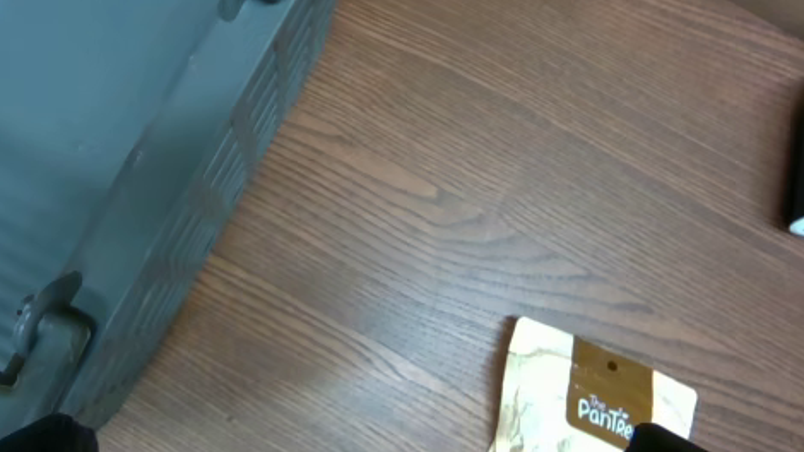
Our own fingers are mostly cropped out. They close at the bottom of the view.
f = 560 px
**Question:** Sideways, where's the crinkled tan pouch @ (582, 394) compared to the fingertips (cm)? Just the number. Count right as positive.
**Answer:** +15.6

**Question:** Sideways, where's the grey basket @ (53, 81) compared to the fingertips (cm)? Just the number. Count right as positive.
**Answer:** -21.6

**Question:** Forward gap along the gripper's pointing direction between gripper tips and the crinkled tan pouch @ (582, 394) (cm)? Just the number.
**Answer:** 22.6

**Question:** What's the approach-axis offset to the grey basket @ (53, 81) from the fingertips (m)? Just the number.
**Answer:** 0.337

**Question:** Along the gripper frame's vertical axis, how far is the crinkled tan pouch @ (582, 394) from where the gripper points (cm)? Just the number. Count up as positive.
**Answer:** -18.2

